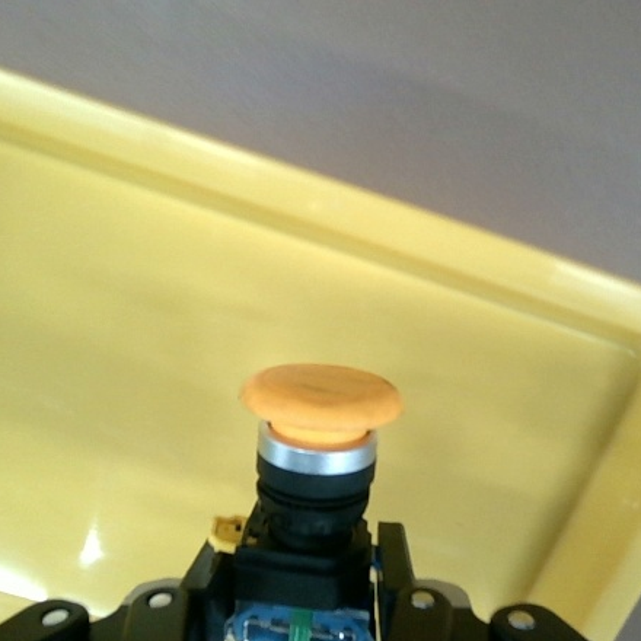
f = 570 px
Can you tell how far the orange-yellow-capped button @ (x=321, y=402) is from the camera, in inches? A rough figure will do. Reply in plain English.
The distance between the lens and the orange-yellow-capped button @ (x=321, y=402) is 5 inches.
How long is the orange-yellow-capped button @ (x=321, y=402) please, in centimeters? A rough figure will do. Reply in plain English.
End to end, the orange-yellow-capped button @ (x=321, y=402) spans about 4 centimeters.
